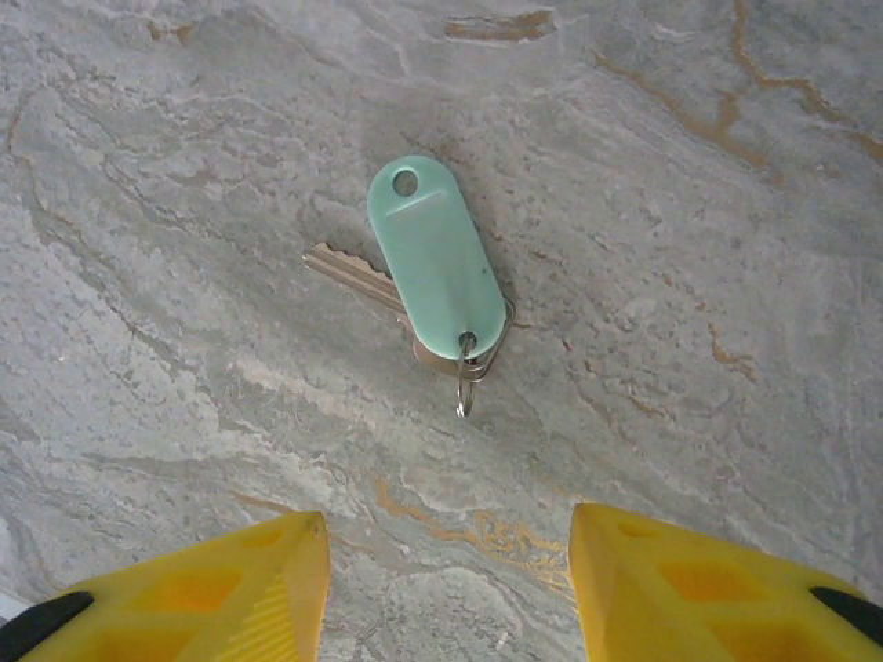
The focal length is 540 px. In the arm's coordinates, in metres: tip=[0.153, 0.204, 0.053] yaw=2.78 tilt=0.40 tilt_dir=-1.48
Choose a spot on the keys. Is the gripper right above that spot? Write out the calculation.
Keys: pixel (433, 262)
Spot straight below the gripper: (477, 461)
Error right in the image: about -0.009 m
Error up in the image: about 0.048 m
Image right, in the arm's axes = (cos(yaw), sin(yaw)) = (cos(2.78), sin(2.78)) = (-0.935, 0.354)
Image up, in the arm's axes = (-sin(yaw), cos(yaw)) = (-0.354, -0.935)
Move = error right * image right + error up * image up = -0.009 * (-0.935, 0.354) + 0.048 * (-0.354, -0.935) = (-0.009, -0.048) m
New position = tip + move = (0.153, 0.204) + (-0.009, -0.048) = (0.144, 0.156) m
Distance to move = sqrt((-0.009)^2 + (-0.048)^2) = 0.049 m
Lined up (within 0.02 m)? 0.049 >= 0.02, so no
